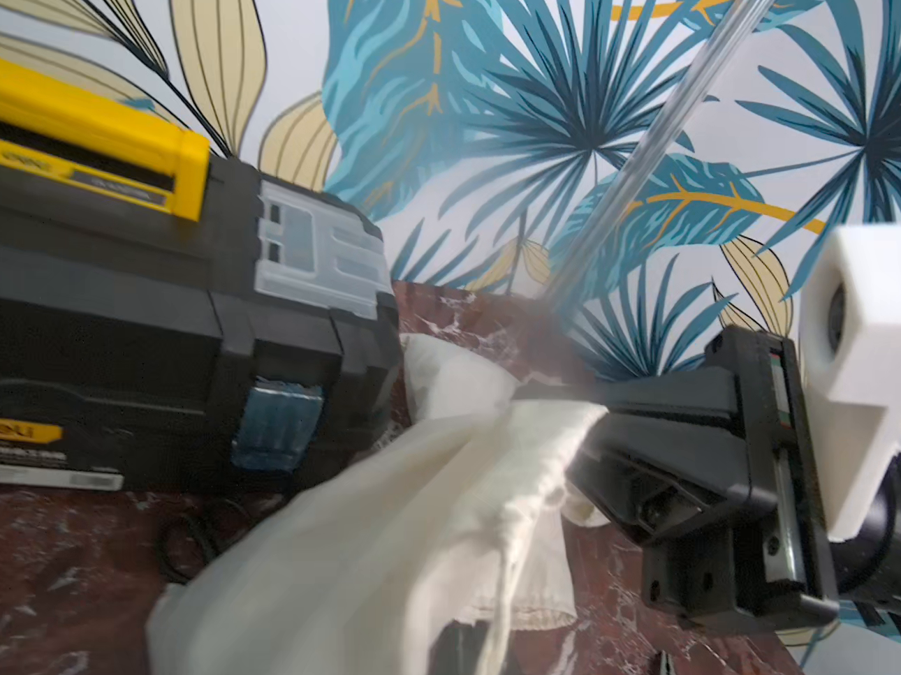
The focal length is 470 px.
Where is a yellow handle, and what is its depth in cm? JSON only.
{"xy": [147, 169], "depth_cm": 28.9}
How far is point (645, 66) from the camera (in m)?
0.70
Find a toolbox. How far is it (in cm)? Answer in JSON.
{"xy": [87, 308], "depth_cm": 24.2}
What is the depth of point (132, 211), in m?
0.28
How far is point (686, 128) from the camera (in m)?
0.76
